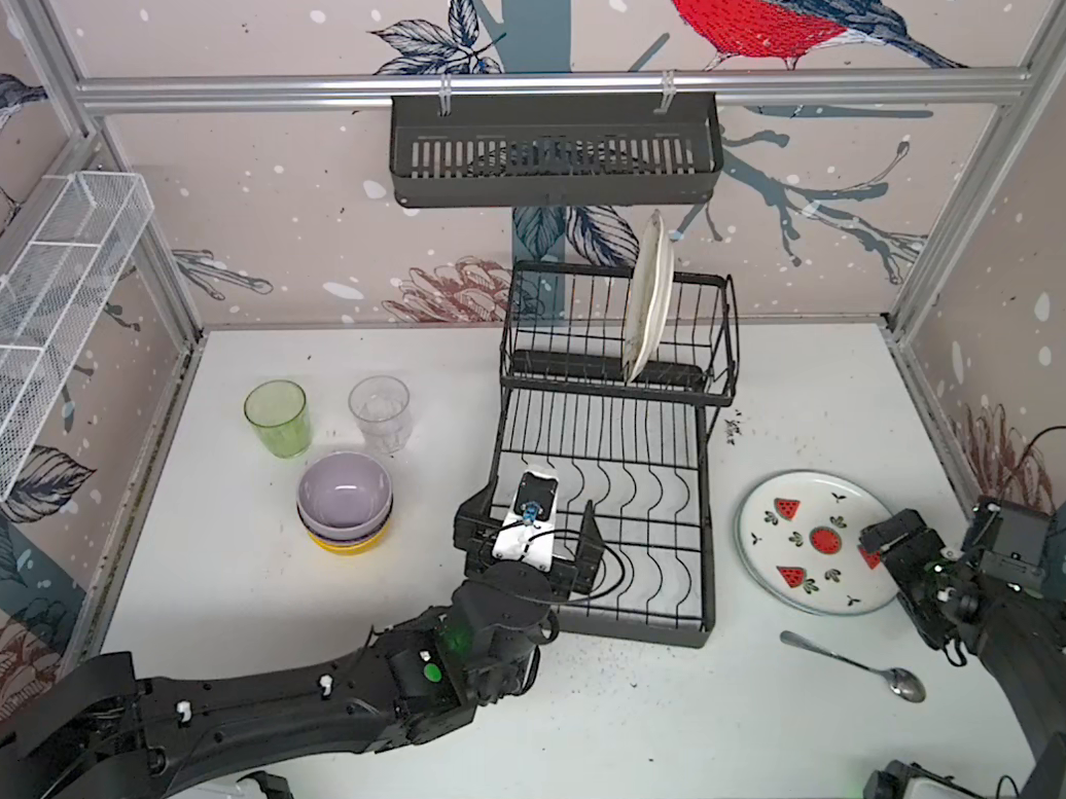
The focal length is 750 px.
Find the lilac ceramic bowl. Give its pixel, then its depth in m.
(347, 497), 0.959 m
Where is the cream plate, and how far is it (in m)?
(649, 309), 0.767 m
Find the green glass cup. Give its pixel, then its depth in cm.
(277, 409), 102.7 cm
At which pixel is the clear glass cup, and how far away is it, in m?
(380, 403), 1.086 m
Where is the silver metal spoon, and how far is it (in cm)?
(907, 683), 86.7 cm
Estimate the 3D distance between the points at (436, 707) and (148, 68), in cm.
83.9
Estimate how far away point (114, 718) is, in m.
0.47
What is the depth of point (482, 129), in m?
0.96
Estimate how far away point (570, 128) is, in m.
0.96
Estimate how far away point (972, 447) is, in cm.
110.2
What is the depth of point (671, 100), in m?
0.93
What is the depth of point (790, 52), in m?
0.95
